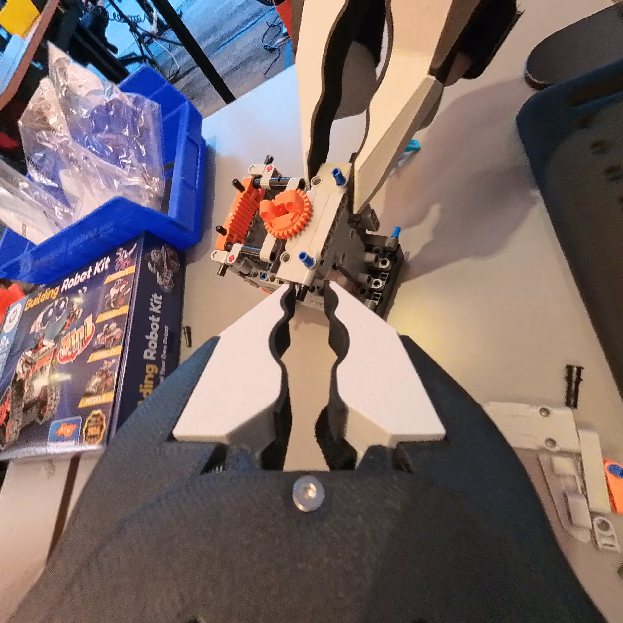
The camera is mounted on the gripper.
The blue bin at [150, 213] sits 27.2 centimetres from the camera.
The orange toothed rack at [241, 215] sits 17.8 centimetres from the camera.
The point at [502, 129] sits 21.2 centimetres from the camera.
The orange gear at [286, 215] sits 14.3 centimetres from the camera.
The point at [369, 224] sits 17.1 centimetres from the camera.
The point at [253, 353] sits 8.7 centimetres from the camera.
